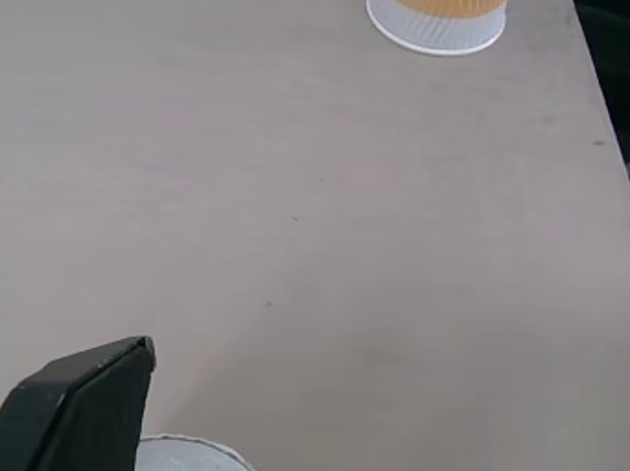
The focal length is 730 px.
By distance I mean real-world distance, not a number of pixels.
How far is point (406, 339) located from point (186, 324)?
0.262 feet

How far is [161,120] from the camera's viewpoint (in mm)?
329

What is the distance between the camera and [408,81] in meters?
0.36

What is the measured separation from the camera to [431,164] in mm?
324

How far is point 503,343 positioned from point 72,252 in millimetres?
167

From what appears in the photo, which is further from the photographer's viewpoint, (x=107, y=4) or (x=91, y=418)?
(x=107, y=4)

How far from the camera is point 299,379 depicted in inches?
9.87

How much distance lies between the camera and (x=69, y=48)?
35.6 cm

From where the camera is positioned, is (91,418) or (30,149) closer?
(91,418)

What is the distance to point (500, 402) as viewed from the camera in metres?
0.25

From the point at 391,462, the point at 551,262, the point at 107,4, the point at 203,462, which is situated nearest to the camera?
the point at 203,462

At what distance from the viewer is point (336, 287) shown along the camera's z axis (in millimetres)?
278

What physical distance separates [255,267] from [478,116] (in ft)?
0.45

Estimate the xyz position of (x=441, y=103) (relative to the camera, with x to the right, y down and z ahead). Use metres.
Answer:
(0.059, -0.062, 0.350)

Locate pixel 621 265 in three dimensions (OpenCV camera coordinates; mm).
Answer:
(126, 12, 296)

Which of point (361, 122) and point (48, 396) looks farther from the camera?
point (361, 122)

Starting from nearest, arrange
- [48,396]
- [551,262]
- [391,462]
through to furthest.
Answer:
[48,396] → [391,462] → [551,262]

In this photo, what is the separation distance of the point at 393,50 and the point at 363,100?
0.139 feet

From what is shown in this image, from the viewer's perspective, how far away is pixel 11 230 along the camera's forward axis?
0.29m

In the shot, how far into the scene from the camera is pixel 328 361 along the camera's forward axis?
0.840 feet

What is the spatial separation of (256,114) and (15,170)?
0.10 meters

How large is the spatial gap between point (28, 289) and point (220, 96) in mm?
127

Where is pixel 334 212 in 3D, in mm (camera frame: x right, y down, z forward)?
(8, -9, 302)
